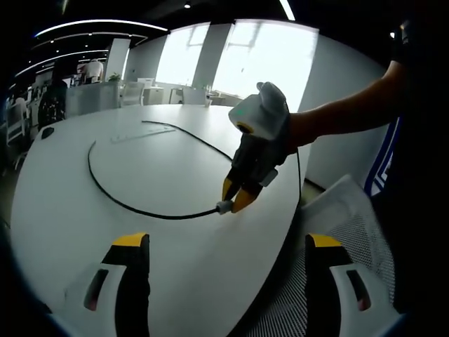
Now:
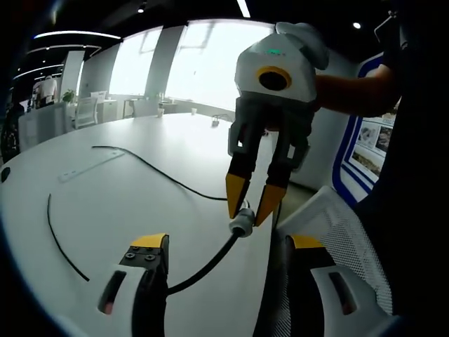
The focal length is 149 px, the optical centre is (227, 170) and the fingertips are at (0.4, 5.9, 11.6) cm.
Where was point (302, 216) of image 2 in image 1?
[323, 200]
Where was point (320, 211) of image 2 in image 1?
[339, 197]
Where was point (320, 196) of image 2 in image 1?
[340, 184]
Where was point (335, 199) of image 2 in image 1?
[354, 188]
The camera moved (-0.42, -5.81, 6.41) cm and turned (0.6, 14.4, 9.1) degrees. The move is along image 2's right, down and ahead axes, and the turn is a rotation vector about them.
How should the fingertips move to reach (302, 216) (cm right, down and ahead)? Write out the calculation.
In image 1: (323, 200)
Lens distortion: too large to triangulate
Depth by eye ≈ 29.9 cm
Right of the camera ≈ 17.2 cm
Down from the camera ≈ 10.7 cm
Offset = (right, down, depth) - fingertips = (17.2, 10.7, 29.9) - (0.4, 5.9, 11.6) = (16.8, 4.8, 18.3) cm
If I closed now, would that point be between the fingertips? no
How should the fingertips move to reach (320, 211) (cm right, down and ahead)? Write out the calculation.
In image 1: (339, 197)
Lens distortion: too large to triangulate
Depth by eye ≈ 26.1 cm
Right of the camera ≈ 19.7 cm
Down from the camera ≈ 8.8 cm
Offset = (right, down, depth) - fingertips = (19.7, 8.8, 26.1) - (0.4, 5.9, 11.6) = (19.3, 2.9, 14.5) cm
If I closed now, would that point be between the fingertips? no
